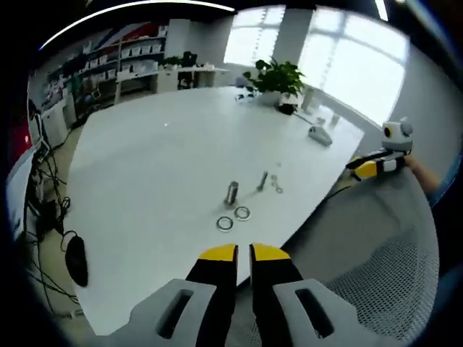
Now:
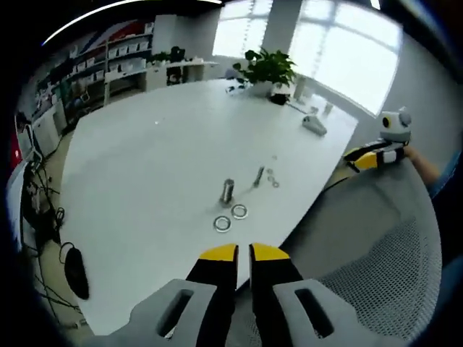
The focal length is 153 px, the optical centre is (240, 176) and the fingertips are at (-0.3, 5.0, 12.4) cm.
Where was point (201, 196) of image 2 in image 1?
[206, 197]
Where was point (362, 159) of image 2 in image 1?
[362, 167]
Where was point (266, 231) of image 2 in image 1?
[268, 233]
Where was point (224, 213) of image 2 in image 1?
[227, 214]
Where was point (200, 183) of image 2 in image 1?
[205, 184]
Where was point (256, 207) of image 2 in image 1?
[259, 210]
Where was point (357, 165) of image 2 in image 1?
[358, 174]
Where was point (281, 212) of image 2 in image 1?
[283, 216]
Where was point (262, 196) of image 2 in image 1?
[266, 200]
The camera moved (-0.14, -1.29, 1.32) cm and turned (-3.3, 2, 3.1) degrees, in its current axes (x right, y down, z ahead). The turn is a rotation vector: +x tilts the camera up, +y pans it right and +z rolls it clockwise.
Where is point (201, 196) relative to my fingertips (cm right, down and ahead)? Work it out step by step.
In image 1: (206, 197)
Lens distortion: small
With the camera's turn undone = (206, 197) rotated by (3.3, -2, -3.1) degrees = (202, 190)
Parallax in y = 190 - 196 = -6 px, too small to triangulate
Depth ~ 33.9 cm
Right of the camera ~ -8.9 cm
Down from the camera ~ 4.7 cm
Offset = (right, down, depth) - fingertips = (-8.9, 4.7, 33.9) - (-0.3, 5.0, 12.4) = (-8.6, -0.3, 21.5) cm
Between the fingers? no
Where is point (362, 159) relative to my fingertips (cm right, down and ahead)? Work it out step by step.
In image 1: (362, 167)
Lens distortion: too large to triangulate
Depth ~ 21.7 cm
Right of the camera ~ 22.8 cm
Down from the camera ~ -3.2 cm
Offset = (right, down, depth) - fingertips = (22.8, -3.2, 21.7) - (-0.3, 5.0, 12.4) = (23.1, -8.2, 9.3) cm
Between the fingers? no
